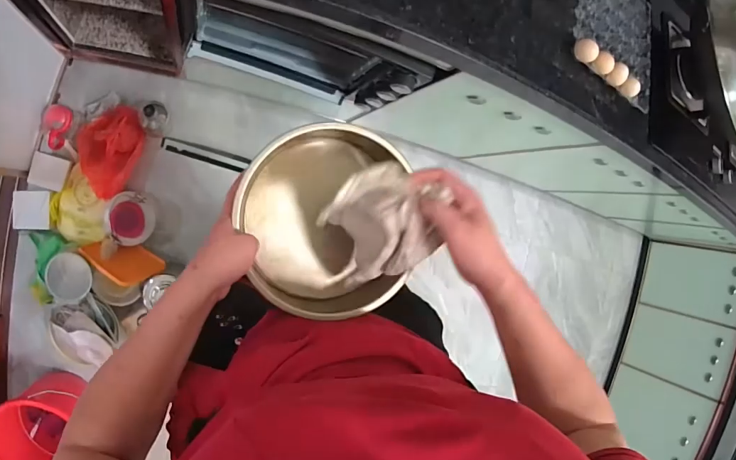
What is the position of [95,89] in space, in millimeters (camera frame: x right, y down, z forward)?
(-783, -418, 1051)

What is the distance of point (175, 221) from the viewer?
118.2cm

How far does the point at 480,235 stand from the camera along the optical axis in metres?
0.40

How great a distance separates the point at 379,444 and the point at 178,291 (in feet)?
0.86

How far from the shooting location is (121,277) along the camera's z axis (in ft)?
3.24

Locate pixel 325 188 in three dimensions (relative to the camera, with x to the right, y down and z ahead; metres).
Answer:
(-0.051, -0.050, 0.531)

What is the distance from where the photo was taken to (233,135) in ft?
4.19

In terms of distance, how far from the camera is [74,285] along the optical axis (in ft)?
3.17

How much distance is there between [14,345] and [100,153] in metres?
0.71

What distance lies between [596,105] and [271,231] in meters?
0.63

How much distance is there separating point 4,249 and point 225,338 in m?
1.10

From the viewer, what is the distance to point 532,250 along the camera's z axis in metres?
1.69

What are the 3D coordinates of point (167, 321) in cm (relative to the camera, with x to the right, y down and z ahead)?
(-18.6, 8.6, 37.3)

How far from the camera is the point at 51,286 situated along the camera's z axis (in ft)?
3.16

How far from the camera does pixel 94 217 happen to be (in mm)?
1016

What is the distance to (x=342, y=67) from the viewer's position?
3.181 feet
